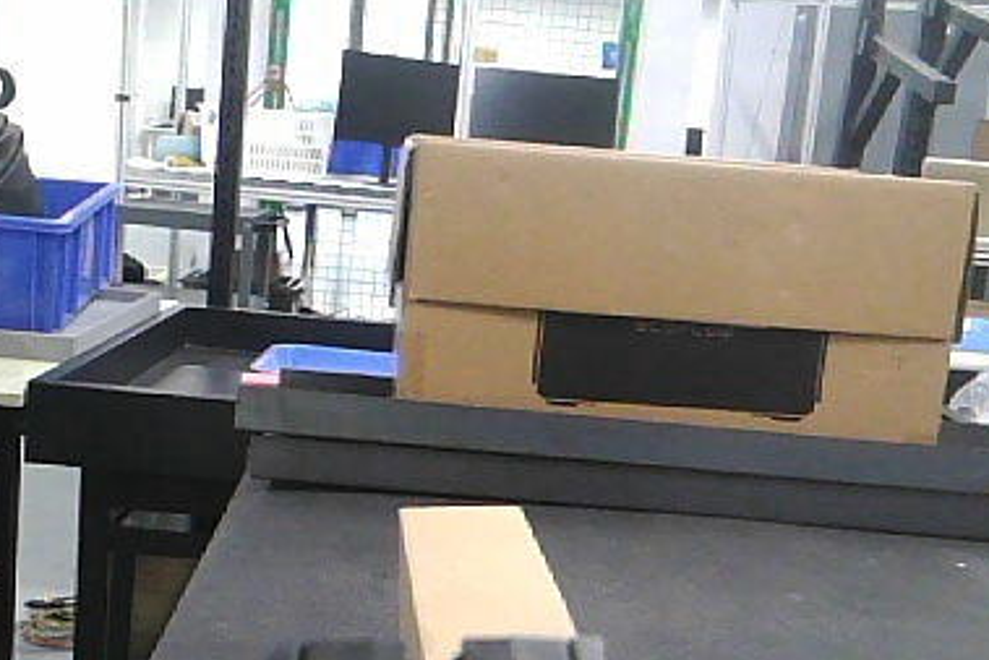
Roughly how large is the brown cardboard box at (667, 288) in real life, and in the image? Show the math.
True span: about 46.6 cm
Endpoints: (404, 267), (957, 313)
Span in the image = sqrt((957 - 404)^2 + (313 - 267)^2) = 555 px
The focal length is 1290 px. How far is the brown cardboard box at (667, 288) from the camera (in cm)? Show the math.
Depth = focal length * true span / span in the image = 1290 * 46.6 / 555 = 108.3 cm
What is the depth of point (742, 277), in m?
1.083
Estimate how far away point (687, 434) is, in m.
1.082
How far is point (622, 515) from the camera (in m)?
1.088
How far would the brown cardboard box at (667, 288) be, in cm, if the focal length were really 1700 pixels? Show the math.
Depth = focal length * true span / span in the image = 1700 * 46.6 / 555 = 142.7 cm
